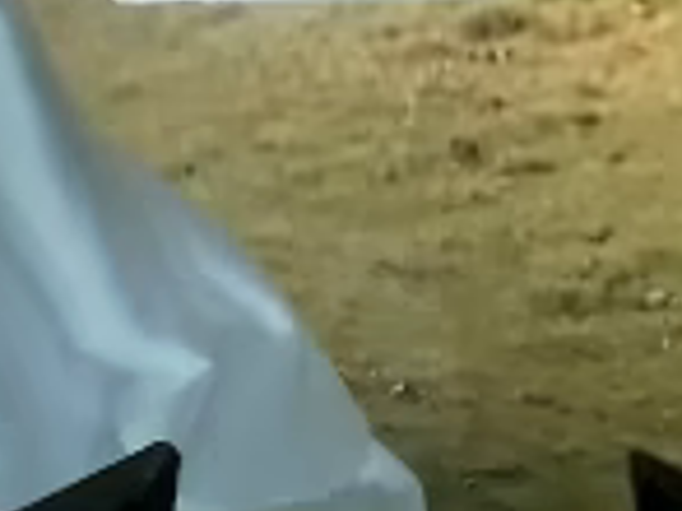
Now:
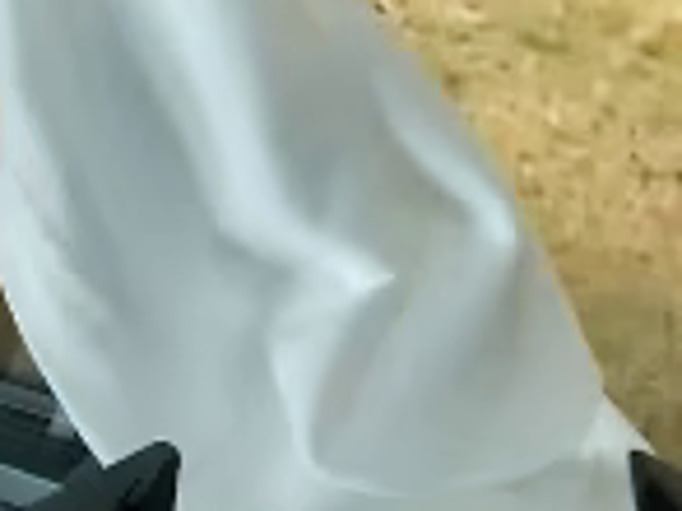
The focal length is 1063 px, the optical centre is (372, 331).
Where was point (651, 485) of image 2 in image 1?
on the gripper
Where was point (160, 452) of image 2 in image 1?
on the gripper
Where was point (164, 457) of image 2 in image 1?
on the gripper
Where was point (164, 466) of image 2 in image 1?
on the gripper
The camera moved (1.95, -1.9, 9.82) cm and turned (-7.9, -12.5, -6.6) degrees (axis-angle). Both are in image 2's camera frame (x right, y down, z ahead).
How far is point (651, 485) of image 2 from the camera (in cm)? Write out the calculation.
In image 1: it moves with the camera, so can't triangulate
Depth ≈ 15.7 cm
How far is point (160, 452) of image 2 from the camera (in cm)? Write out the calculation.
In image 1: it moves with the camera, so can't triangulate
Depth ≈ 16.0 cm
